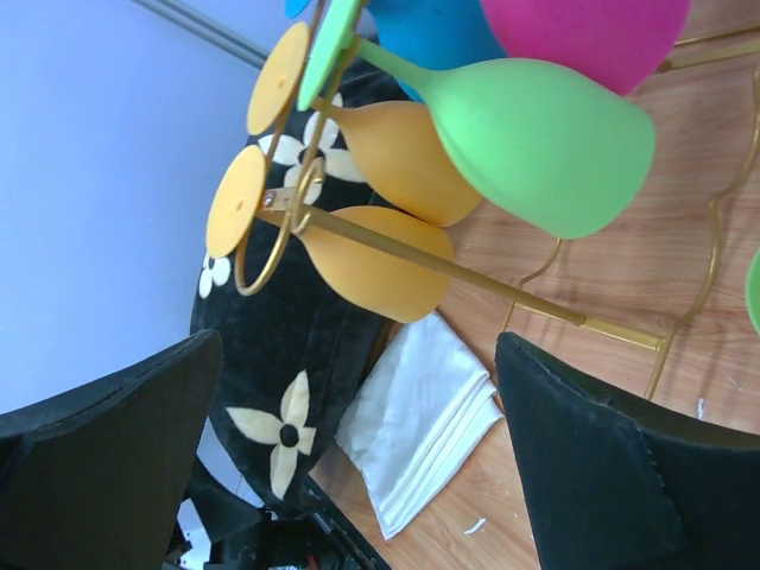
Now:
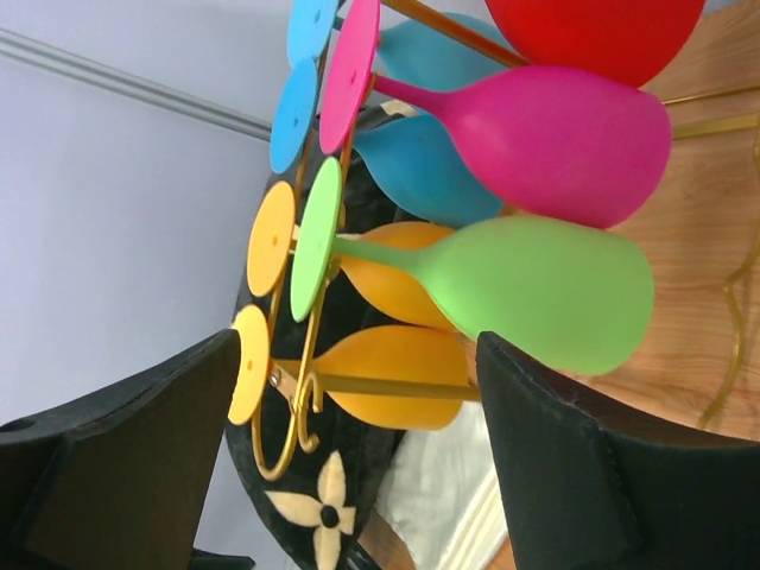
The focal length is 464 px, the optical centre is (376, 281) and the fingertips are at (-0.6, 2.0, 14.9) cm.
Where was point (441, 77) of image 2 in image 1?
out of view
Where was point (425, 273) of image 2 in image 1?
[438, 94]
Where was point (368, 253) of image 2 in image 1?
[382, 60]
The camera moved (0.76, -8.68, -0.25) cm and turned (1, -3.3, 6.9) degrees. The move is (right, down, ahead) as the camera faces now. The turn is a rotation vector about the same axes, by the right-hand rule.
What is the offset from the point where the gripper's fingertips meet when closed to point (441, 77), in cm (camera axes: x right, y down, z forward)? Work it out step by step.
Same point in image 1: out of view, so can't triangulate
Estimated depth ≈ 32.1 cm
Right of the camera ≈ 4.5 cm
Down from the camera ≈ -14.3 cm
From the fingertips = (right, down, depth) - fingertips = (4.5, -14.3, 32.1) - (-0.6, 2.0, 14.9) = (5.1, -16.3, 17.2) cm
Between the fingers? no
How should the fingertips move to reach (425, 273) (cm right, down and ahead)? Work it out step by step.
Same point in image 1: (438, 94)
Lens distortion: small
With the camera's turn undone = (438, 94) rotated by (-1, 3.3, -6.9) degrees = (442, 94)
Parallax in y = 94 - 273 = -179 px
Pixels from centre = 94 - 281 = -187 px
Depth = (focal length × move down - pixels from centre × move ahead) / parallax = (464 × (-8.68) - (-187) × (-0.25)) / (-179) = (-4027.52 - 46.75) / (-179) = -4074.27 / (-179) = 22.8 cm
Right of the camera = (x - centre x) × depth / focal length = (425 - 376) × 22.8 / 464 = 2.4 cm
Down from the camera = (y - centre y) × depth / focal length = (273 - 281) × 22.8 / 464 = -0.4 cm
From the fingertips = (right, down, depth) - fingertips = (2.4, -0.4, 22.8) - (-0.6, 2.0, 14.9) = (3.0, -2.4, 7.9) cm
Between the fingers? no
